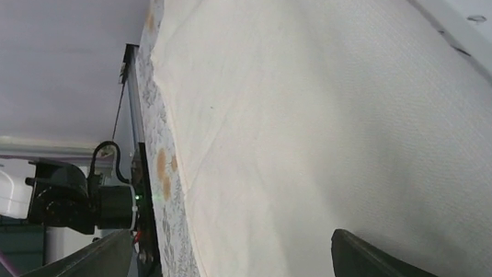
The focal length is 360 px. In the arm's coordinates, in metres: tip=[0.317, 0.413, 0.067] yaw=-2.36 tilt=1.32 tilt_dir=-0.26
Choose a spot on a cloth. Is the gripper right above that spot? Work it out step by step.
Cloth: pixel (324, 112)
Where the gripper would land: (326, 237)
Error right in the image: about 0.003 m
Error up in the image: about 0.061 m
Image right, in the arm's axes = (cos(yaw), sin(yaw)) = (cos(-2.36), sin(-2.36)) = (-0.710, -0.704)
Image up, in the arm's axes = (-sin(yaw), cos(yaw)) = (0.704, -0.710)
Move = error right * image right + error up * image up = 0.003 * (-0.710, -0.704) + 0.061 * (0.704, -0.710) = (0.041, -0.045) m
New position = tip + move = (0.317, 0.413) + (0.041, -0.045) = (0.358, 0.368) m
Length of the move = sqrt(0.041^2 + (-0.045)^2) = 0.061 m
Lined up (within 0.02 m)? 0.061 >= 0.02, so no
